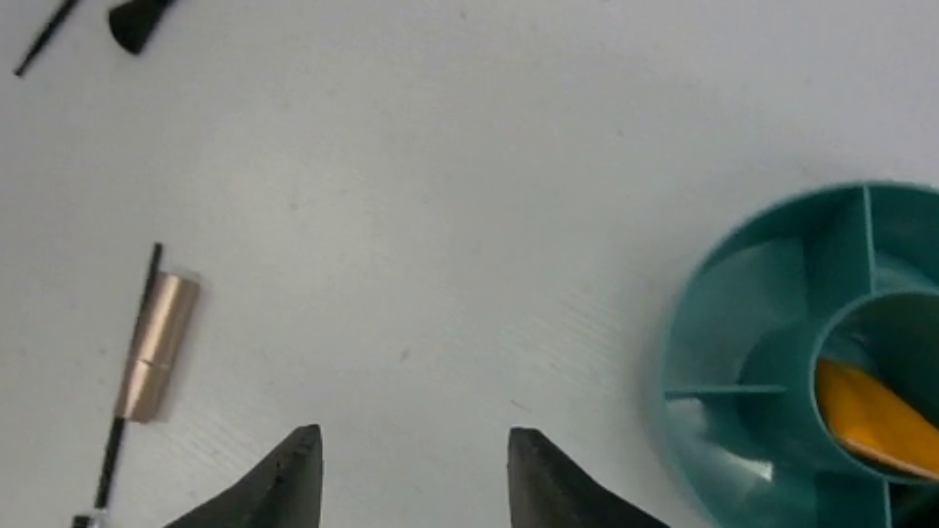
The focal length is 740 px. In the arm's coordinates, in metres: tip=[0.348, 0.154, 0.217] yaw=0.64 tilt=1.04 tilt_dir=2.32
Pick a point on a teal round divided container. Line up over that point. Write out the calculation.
Teal round divided container: pixel (928, 259)
Spot straight below the gripper: (502, 460)
Gap right in the picture ≈ 0.182 m
Gap up in the picture ≈ 0.077 m
Picture right, in the arm's axes = (cos(yaw), sin(yaw)) = (cos(0.64), sin(0.64)) = (0.802, 0.597)
Picture up, in the arm's axes = (-sin(yaw), cos(yaw)) = (-0.597, 0.802)
Move = gap right * picture right + gap up * picture up = 0.182 * (0.802, 0.597) + 0.077 * (-0.597, 0.802) = (0.100, 0.170) m
Goal = tip + move = (0.348, 0.154) + (0.100, 0.170) = (0.448, 0.324) m
Length of the move = sqrt(0.100^2 + 0.170^2) = 0.197 m
Already lined up (within 0.02 m)? 0.197 >= 0.02, so no
